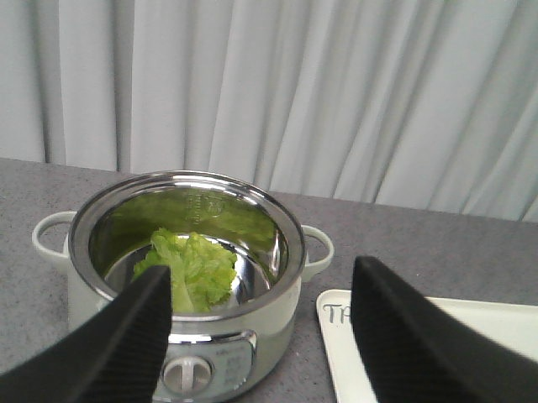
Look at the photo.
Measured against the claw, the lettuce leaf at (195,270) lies left.
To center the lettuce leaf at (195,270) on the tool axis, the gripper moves 65 mm to the left and 190 mm down.
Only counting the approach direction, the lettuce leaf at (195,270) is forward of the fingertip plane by 295 mm.
